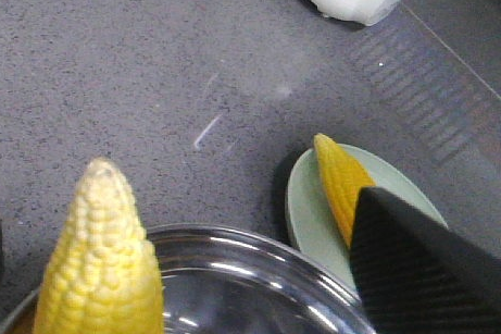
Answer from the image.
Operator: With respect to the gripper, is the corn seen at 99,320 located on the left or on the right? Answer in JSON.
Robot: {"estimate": "left"}
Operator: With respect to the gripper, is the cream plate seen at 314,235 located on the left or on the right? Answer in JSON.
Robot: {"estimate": "right"}
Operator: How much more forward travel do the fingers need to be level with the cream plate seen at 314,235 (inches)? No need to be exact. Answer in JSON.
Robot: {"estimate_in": 11}
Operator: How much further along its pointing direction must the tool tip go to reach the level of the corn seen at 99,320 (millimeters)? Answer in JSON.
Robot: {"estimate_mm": 21}
